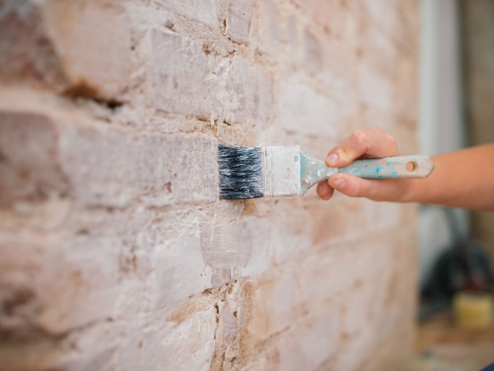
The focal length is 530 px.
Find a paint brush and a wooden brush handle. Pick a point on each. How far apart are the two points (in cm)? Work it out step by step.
Paint brush: pixel (299, 170), depth ≈ 50.5 cm
Wooden brush handle: pixel (390, 167), depth ≈ 51.2 cm
Offset across the image ≈ 8.8 cm
Depth offset = 51.2 - 50.5 = 0.7 cm
Straight-line distance = √(offset across the image² + depth offset²) = √(8.8² + 0.7²) = 8.8 cm
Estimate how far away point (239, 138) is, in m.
0.550
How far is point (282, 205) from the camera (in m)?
0.621
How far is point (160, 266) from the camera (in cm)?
45.2
